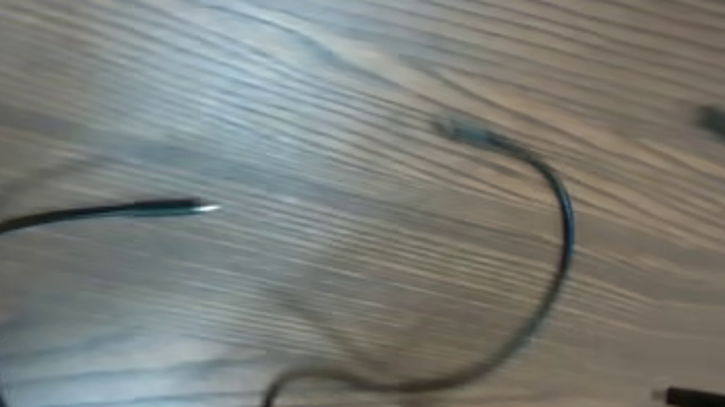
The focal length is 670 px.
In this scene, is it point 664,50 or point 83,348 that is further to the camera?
point 664,50

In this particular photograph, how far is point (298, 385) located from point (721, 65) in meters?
0.316

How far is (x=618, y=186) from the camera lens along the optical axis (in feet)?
1.335

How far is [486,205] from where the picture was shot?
0.377m

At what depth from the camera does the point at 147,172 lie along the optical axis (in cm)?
31.1

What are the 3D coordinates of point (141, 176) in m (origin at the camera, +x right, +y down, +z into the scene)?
(-0.103, -0.012, 0.310)

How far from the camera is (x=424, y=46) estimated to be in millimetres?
350

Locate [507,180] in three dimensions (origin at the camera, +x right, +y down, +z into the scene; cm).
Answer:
(8.0, -1.2, 37.9)

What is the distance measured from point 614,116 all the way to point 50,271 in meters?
0.315

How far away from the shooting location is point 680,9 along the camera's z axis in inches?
15.83

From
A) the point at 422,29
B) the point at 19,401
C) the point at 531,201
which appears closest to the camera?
the point at 19,401

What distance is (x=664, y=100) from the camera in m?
0.408

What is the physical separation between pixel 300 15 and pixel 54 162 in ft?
0.433

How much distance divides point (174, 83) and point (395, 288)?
0.156 meters

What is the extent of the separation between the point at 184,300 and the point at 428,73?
0.169 metres

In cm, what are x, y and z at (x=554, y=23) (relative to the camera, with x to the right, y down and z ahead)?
(10.3, -9.7, 37.4)

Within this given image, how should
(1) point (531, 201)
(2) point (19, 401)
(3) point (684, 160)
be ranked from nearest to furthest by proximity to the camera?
(2) point (19, 401) < (1) point (531, 201) < (3) point (684, 160)

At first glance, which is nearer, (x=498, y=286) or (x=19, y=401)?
(x=19, y=401)

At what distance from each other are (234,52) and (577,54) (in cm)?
19.0

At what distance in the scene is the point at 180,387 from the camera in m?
0.331

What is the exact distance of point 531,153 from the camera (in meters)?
0.382

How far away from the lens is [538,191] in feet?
1.270

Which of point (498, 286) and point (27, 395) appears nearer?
point (27, 395)
